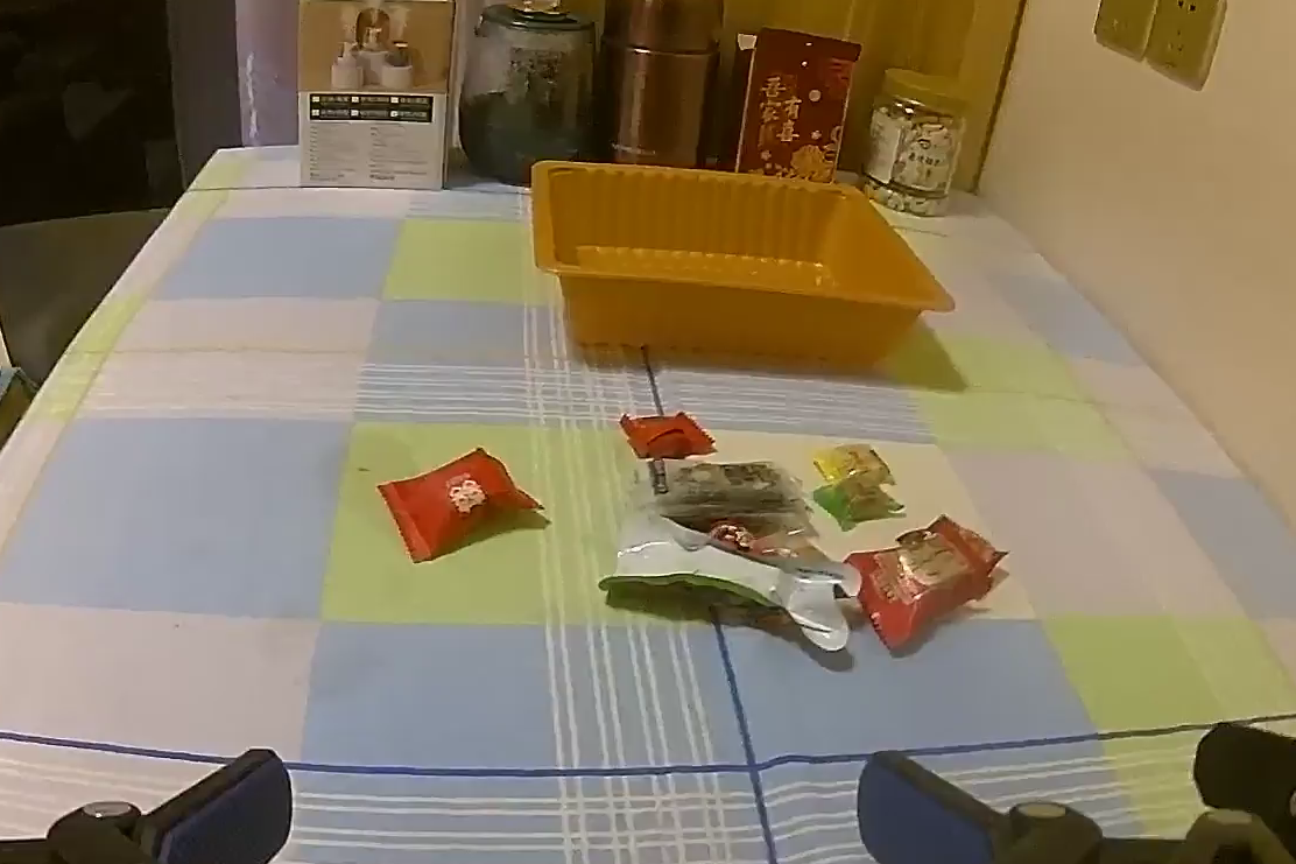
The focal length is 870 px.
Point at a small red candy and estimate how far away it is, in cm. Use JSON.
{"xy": [439, 506], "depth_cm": 39.7}
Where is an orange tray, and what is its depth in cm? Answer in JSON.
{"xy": [751, 290], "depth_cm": 49.5}
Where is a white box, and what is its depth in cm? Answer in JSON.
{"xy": [375, 48], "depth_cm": 63.1}
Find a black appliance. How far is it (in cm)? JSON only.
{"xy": [84, 32], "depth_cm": 72.1}
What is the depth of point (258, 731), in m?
0.317
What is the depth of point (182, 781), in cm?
29.5
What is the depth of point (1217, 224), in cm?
52.8
